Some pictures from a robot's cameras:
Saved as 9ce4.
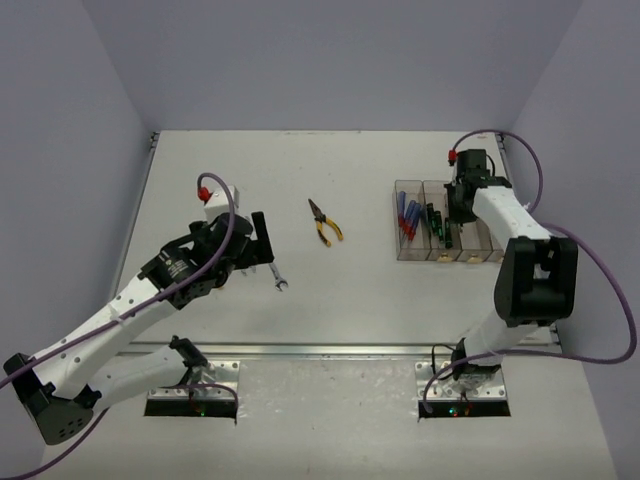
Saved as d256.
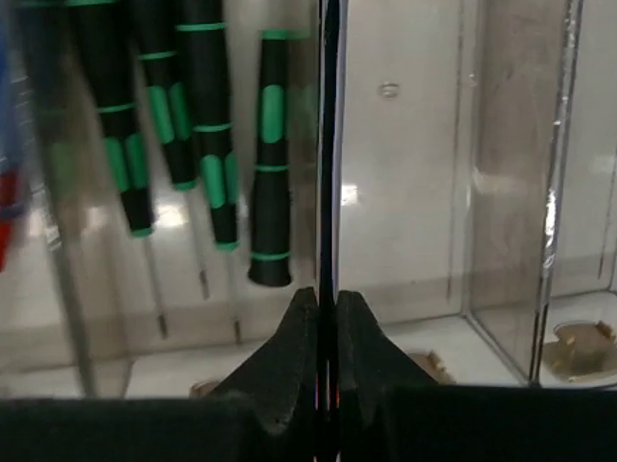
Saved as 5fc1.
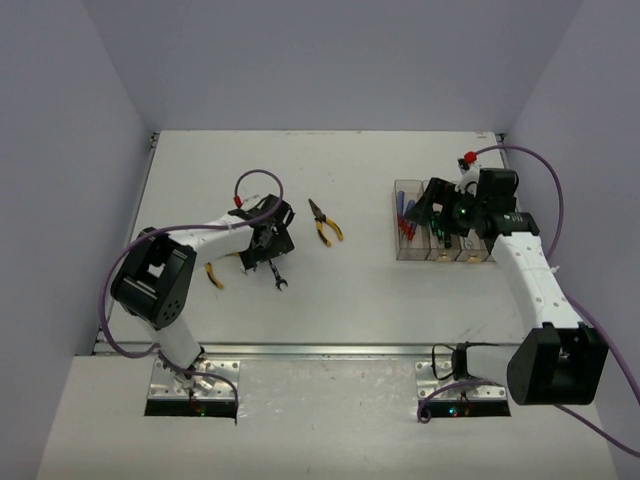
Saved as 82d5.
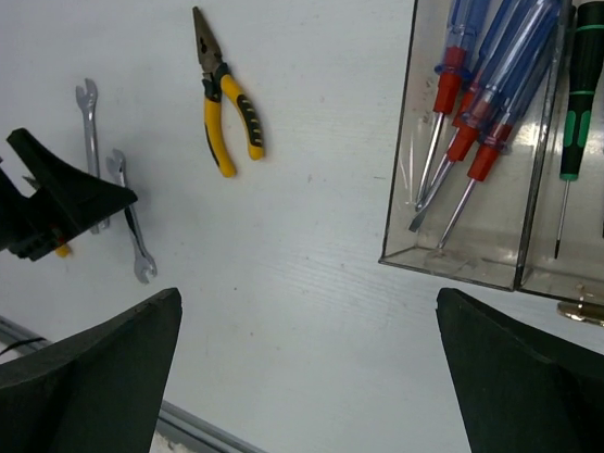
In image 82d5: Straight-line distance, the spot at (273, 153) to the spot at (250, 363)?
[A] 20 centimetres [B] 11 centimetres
A
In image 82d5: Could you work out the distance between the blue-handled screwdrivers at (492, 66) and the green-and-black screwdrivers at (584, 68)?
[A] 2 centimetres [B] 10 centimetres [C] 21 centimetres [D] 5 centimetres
D
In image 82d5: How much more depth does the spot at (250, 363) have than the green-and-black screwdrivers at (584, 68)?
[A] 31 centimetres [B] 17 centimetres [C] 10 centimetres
B
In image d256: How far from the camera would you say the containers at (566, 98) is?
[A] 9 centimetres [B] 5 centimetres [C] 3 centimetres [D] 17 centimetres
D
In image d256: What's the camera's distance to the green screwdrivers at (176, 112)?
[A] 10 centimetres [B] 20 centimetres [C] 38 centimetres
B
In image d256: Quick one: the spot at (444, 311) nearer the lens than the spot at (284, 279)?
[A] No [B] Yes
A
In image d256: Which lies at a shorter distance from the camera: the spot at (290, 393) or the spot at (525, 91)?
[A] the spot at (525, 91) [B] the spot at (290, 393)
B
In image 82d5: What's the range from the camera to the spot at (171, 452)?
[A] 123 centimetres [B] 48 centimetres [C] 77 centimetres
B
